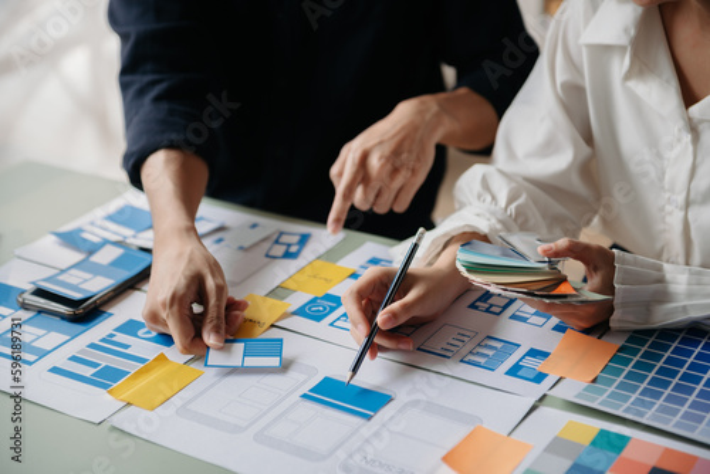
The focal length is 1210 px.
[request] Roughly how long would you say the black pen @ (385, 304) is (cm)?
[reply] 16.2 cm
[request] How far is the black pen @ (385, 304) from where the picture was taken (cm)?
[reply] 116.5 cm
